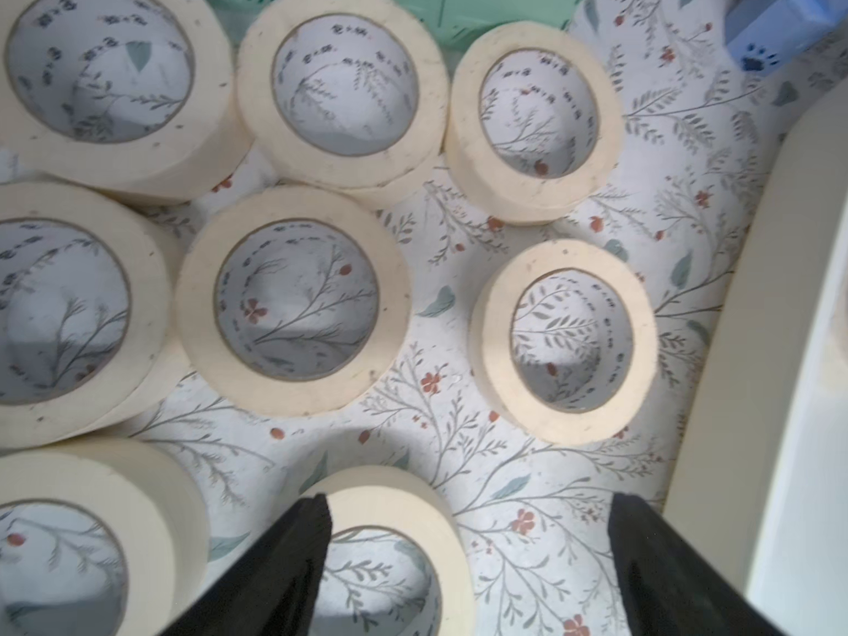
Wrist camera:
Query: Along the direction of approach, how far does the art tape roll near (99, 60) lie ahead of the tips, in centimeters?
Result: The art tape roll near (99, 60): 19.0 centimeters.
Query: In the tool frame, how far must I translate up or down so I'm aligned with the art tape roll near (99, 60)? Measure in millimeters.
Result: It's 109 millimeters up.
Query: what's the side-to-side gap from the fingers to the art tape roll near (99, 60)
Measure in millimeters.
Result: Approximately 212 millimeters to the left.
